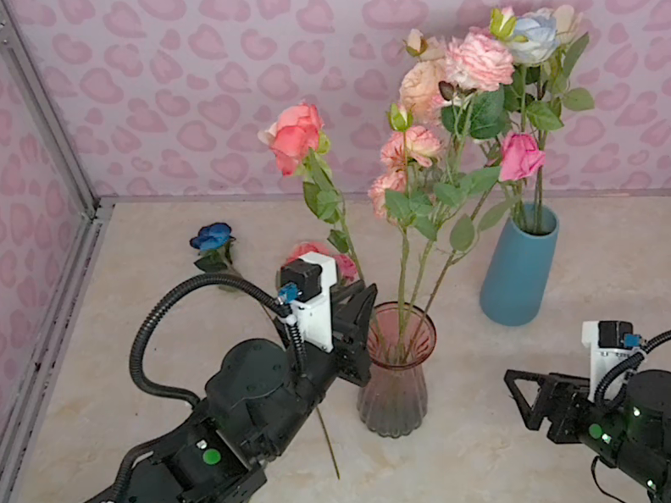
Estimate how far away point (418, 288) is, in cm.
79.1
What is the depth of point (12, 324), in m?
1.027
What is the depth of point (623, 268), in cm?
112.5
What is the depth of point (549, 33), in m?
0.734
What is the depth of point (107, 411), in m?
0.955
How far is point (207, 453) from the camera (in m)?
0.555
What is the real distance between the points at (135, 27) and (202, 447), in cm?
71.7
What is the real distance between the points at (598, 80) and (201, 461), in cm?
89.0
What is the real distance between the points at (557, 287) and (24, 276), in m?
0.909
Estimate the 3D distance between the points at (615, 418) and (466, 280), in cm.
44.7
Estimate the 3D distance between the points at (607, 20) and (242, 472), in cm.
86.2
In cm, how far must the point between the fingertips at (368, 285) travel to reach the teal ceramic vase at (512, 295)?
42.1
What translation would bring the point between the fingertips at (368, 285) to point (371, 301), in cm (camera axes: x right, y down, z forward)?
0.3, 1.7, -1.2
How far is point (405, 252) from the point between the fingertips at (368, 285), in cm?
9.5
